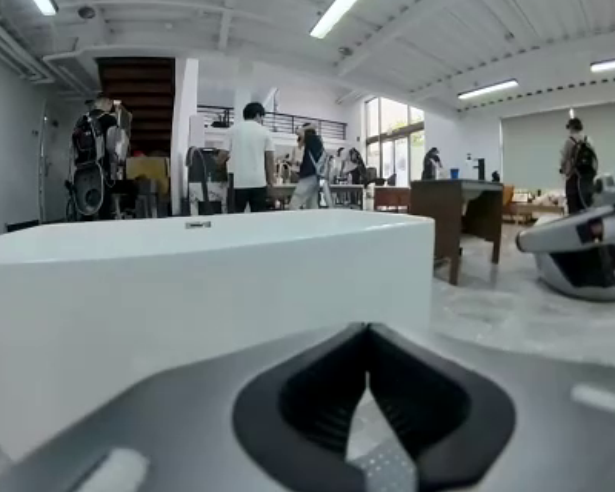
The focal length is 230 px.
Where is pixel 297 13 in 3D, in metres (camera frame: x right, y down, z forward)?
(-0.279, -2.670, 1.951)

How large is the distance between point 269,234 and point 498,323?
1.179 meters

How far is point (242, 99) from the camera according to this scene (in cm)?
287.3

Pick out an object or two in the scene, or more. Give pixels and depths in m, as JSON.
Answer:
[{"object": "bathtub", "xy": [172, 279], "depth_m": 0.404}, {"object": "people", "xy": [251, 146], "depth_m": 2.151}]

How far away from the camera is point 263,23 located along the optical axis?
7.102 ft

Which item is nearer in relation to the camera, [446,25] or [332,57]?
[446,25]

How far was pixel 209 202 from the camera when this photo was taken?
2.584 metres

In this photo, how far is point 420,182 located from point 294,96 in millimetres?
5417

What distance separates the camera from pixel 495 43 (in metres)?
1.713

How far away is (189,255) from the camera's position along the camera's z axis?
0.407m

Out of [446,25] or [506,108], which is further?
[506,108]

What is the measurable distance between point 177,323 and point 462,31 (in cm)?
371.0

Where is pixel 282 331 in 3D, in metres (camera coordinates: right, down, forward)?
(-0.058, 0.184, 0.508)

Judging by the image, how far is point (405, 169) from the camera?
4675 mm

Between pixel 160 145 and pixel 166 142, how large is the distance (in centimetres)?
12.5

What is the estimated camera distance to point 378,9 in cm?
172.2

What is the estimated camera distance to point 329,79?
315.3 centimetres

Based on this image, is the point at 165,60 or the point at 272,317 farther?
the point at 165,60
